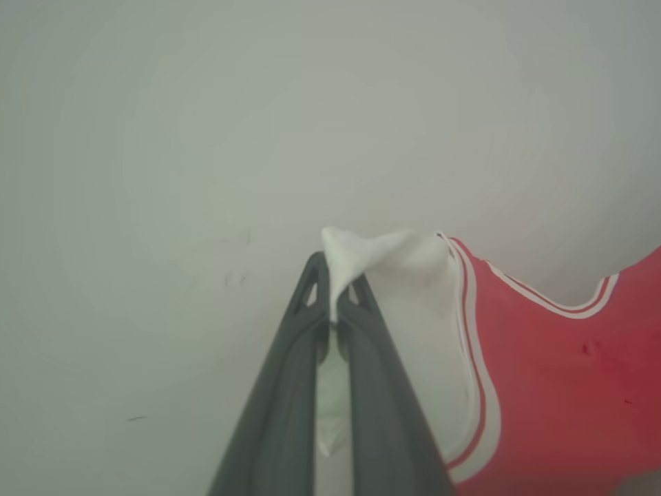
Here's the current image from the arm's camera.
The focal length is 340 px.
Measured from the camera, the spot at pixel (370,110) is 244 mm away.
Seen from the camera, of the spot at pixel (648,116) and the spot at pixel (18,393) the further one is the spot at pixel (648,116).
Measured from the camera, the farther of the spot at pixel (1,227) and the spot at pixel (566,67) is the spot at pixel (566,67).
